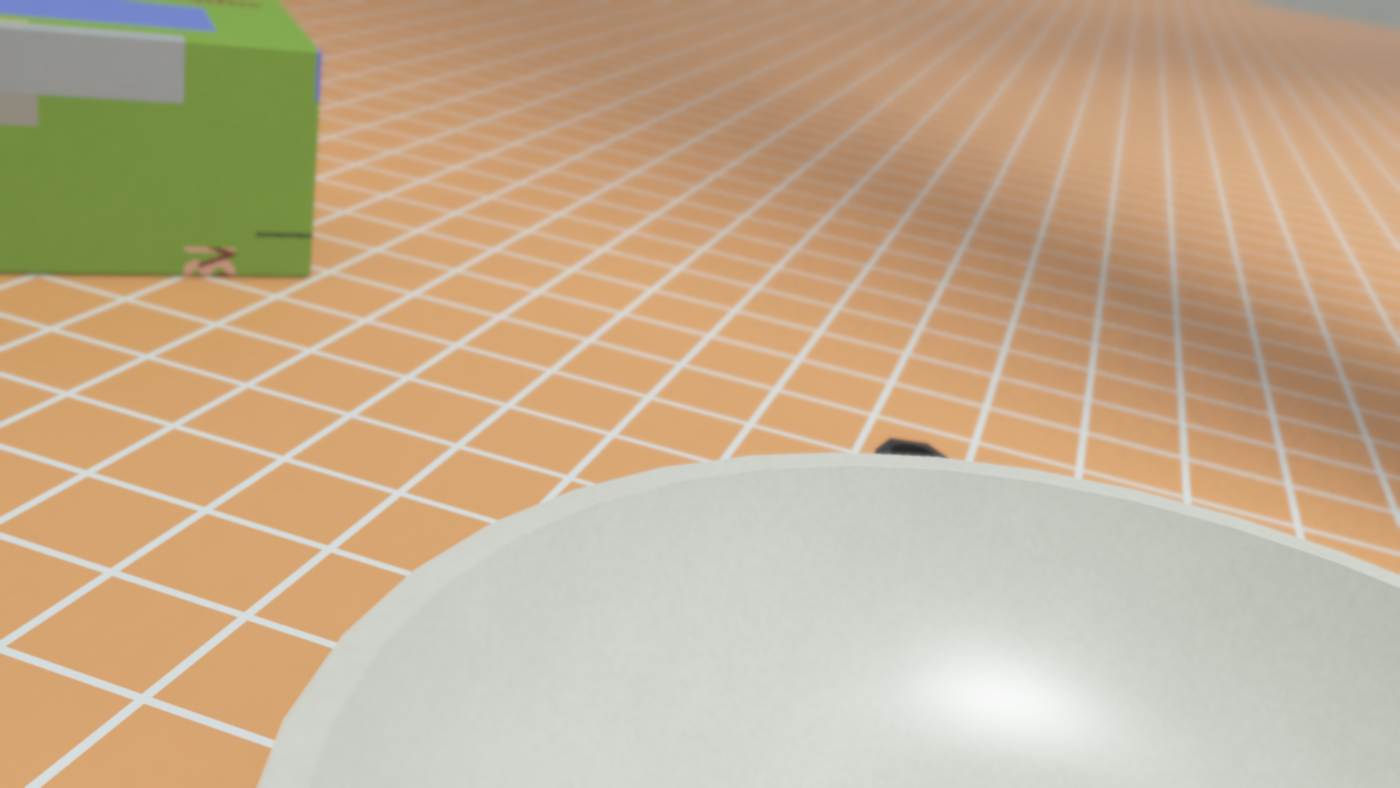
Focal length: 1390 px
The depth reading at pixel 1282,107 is 65.7 cm.
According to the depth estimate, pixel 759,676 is 12.9 cm from the camera.
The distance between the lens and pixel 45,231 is 21.9 cm.
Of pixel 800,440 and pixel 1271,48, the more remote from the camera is pixel 1271,48.
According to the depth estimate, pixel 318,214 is 27.4 cm from the camera.
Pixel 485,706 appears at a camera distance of 10.8 cm.
